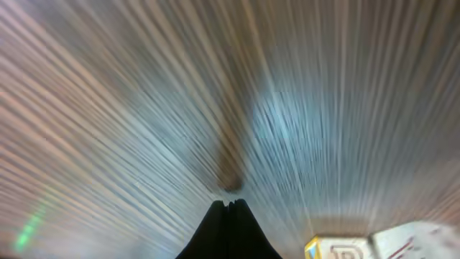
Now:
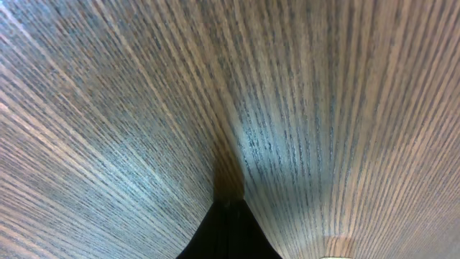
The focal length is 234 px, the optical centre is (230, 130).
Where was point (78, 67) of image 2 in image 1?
out of view
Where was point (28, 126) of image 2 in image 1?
out of view
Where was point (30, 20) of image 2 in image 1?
out of view
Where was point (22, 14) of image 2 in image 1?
out of view
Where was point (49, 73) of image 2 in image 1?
out of view
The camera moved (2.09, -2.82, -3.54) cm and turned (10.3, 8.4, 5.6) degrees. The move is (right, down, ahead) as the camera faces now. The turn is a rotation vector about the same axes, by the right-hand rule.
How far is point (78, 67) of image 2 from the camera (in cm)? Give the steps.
Same point in image 1: out of view, so can't triangulate
Depth by eye: about 5.3 cm
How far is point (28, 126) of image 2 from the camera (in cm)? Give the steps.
Same point in image 1: out of view, so can't triangulate
Depth by eye: about 6.1 cm
